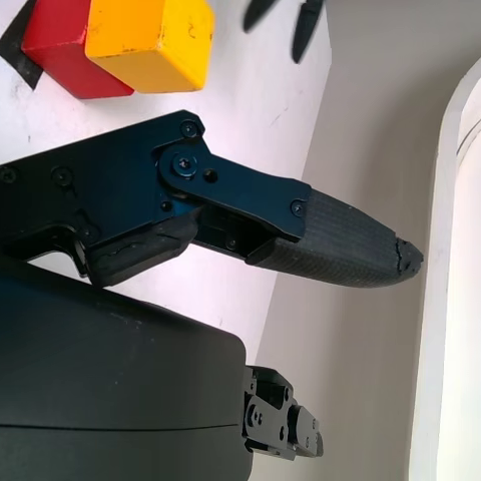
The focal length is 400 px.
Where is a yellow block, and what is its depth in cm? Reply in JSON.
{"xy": [153, 44], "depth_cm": 18.8}
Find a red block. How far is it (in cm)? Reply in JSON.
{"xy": [57, 27], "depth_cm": 21.2}
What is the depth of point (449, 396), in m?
0.786
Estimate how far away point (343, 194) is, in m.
1.020
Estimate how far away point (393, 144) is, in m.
1.038
